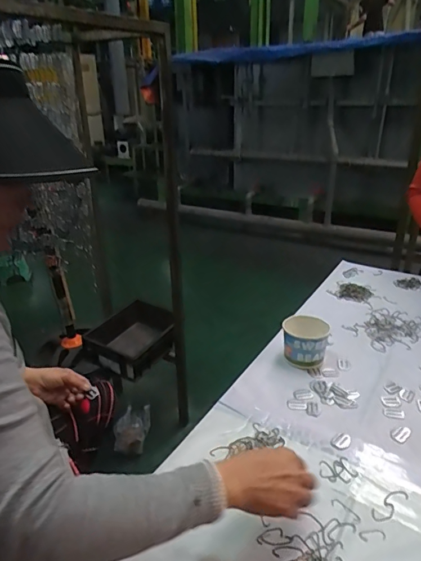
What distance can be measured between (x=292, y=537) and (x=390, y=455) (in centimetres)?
21.5

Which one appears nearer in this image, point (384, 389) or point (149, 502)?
point (149, 502)

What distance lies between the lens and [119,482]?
17.03 inches

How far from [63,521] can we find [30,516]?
0.098ft

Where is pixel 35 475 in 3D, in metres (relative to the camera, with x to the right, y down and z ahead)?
(-0.160, 0.178, 0.387)

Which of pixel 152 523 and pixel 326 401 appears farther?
pixel 326 401

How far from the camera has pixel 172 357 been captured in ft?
5.907

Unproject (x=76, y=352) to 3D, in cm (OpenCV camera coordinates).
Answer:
(-74.5, 39.8, 235.7)

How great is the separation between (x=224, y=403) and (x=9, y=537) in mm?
447

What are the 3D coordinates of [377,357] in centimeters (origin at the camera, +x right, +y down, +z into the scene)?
(35.4, 16.4, 90.1)

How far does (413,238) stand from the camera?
2404mm

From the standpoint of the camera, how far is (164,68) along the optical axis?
1.538m

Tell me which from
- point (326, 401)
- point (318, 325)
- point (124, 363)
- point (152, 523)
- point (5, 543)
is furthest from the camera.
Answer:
point (124, 363)

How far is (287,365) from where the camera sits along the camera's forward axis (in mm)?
860

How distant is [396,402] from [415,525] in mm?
246

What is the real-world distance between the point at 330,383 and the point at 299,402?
0.090m

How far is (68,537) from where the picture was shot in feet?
1.256

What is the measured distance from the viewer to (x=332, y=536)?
534 mm

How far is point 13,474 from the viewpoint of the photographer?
0.378 metres

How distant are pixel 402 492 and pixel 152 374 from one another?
54.56 inches

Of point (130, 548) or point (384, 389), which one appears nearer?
point (130, 548)

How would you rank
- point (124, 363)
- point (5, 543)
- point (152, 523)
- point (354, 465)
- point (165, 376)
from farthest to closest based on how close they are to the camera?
point (165, 376), point (124, 363), point (354, 465), point (152, 523), point (5, 543)

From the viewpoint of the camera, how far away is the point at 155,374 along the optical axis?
1.872m
